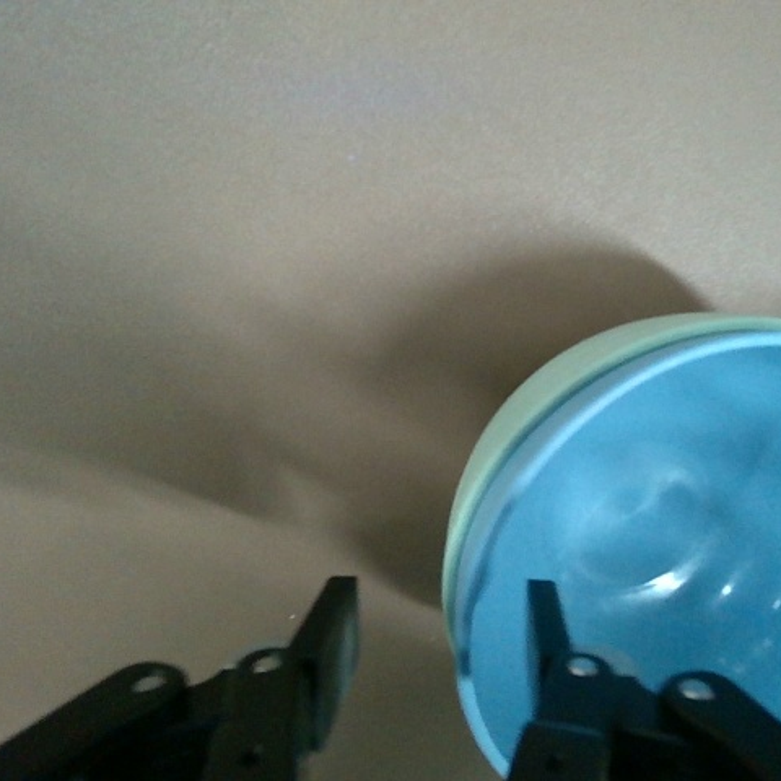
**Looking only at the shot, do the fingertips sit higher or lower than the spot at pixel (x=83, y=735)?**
higher

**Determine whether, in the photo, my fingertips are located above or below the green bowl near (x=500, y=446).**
below

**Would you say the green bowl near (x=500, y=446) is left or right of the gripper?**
right

